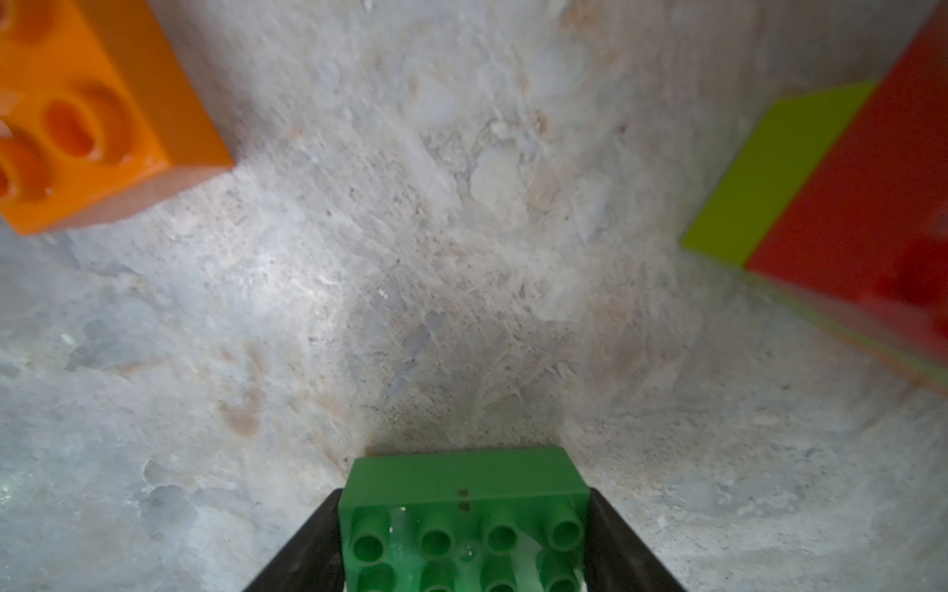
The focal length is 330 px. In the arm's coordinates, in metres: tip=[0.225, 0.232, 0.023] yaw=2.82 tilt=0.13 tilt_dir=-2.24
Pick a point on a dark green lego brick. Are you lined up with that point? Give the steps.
Dark green lego brick: pixel (452, 521)
Where the gripper would land: (462, 501)
Error right in the picture ≈ -0.003 m
Error up in the picture ≈ 0.007 m (measured parallel to the ground, though from here the point appears below the landing spot)
Picture right, in the arm's axes = (cos(yaw), sin(yaw)) = (cos(2.82), sin(2.82)) = (-0.949, 0.316)
Picture up, in the arm's axes = (-sin(yaw), cos(yaw)) = (-0.316, -0.949)
Move = error right × picture right + error up × picture up = -0.003 × (-0.949, 0.316) + 0.007 × (-0.316, -0.949) = (0.001, -0.008) m
Goal = tip + move = (0.225, 0.232) + (0.001, -0.008) = (0.226, 0.224) m
Distance to move = √(0.001² + (-0.008)²) = 0.008 m
Lined up (within 0.02 m)? 0.008 < 0.02, so yes
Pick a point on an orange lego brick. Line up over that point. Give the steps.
Orange lego brick: pixel (110, 140)
Where the gripper would land: (462, 501)
Error right in the picture ≈ -0.058 m
Error up in the picture ≈ 0.085 m
Picture right, in the arm's axes = (cos(yaw), sin(yaw)) = (cos(2.82), sin(2.82)) = (-0.949, 0.316)
Picture up, in the arm's axes = (-sin(yaw), cos(yaw)) = (-0.316, -0.949)
Move = error right × picture right + error up × picture up = -0.058 × (-0.949, 0.316) + 0.085 × (-0.316, -0.949) = (0.028, -0.099) m
Goal = tip + move = (0.225, 0.232) + (0.028, -0.099) = (0.253, 0.133) m
Distance to move = √(0.028² + (-0.099)²) = 0.103 m
Lined up before the move (within 0.02 m)? 0.103 ≥ 0.02, so no
